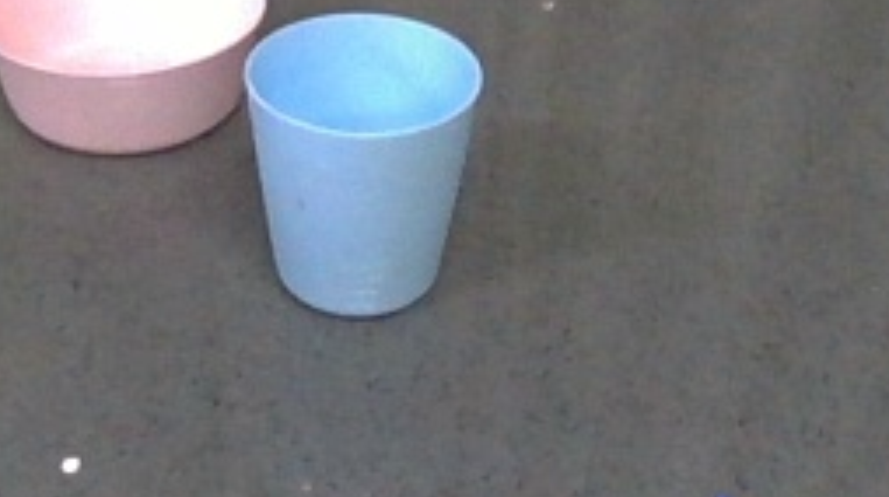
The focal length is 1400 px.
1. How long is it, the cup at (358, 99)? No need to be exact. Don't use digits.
Four inches
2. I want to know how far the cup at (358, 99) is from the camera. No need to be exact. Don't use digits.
Twenty inches
